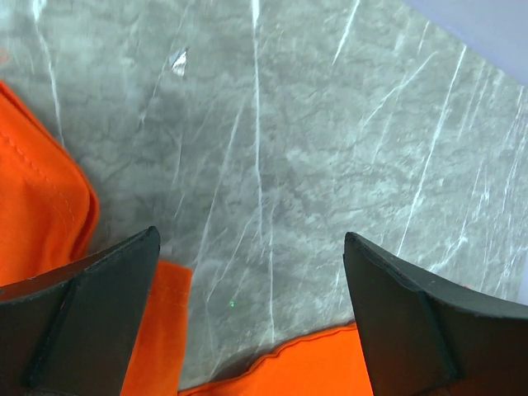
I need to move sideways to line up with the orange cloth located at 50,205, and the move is 3.1 inches left.
